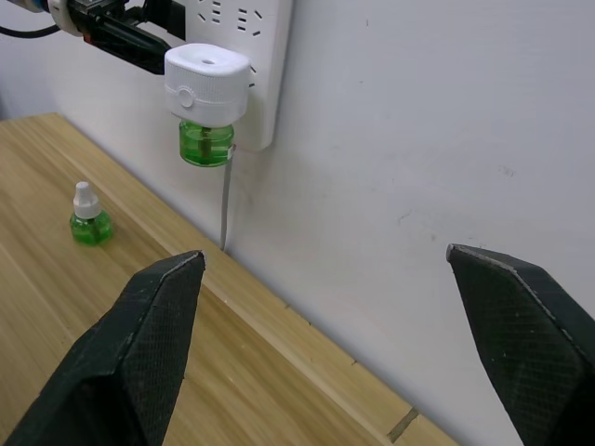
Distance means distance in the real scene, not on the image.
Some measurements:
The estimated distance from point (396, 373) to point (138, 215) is 39.8 centimeters.
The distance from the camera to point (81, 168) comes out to 58.0 centimeters.
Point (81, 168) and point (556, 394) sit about 66.1 centimeters from each other.
